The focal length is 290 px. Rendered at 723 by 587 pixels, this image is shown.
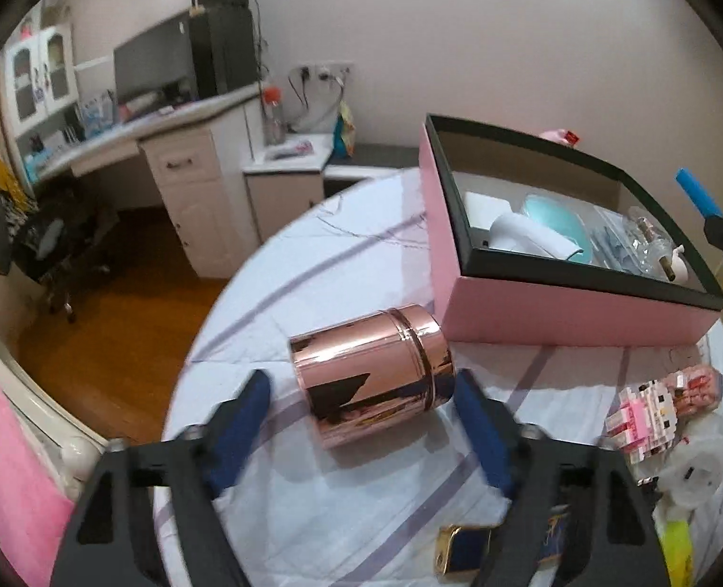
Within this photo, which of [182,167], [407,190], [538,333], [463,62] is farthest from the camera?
[463,62]

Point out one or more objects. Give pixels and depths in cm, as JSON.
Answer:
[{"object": "bench", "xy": [318, 515], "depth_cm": 8.6}, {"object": "rose-gold tin", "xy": [371, 367], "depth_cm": 8.8}, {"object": "pink box", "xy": [555, 311], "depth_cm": 12.0}]

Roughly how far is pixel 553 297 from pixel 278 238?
0.18 meters

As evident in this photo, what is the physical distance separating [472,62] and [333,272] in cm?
124.9

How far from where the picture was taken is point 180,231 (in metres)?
0.98

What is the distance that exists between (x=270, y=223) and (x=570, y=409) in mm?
1164

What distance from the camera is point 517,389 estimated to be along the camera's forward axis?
4.85 inches

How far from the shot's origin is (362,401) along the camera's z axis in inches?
3.40

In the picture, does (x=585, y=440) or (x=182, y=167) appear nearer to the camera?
(x=585, y=440)

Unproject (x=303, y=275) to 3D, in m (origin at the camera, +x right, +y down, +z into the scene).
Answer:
(-0.035, -0.011, 0.172)

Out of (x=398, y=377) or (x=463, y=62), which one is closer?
(x=398, y=377)

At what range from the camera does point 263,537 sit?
3.04 inches

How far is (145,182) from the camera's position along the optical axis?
1.42m

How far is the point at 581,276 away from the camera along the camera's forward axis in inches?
4.10

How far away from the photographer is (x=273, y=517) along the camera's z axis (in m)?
0.08

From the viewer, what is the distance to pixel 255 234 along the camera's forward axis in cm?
113.2

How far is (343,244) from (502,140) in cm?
22.5

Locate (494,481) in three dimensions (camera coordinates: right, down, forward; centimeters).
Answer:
(3.8, 5.3, 6.3)
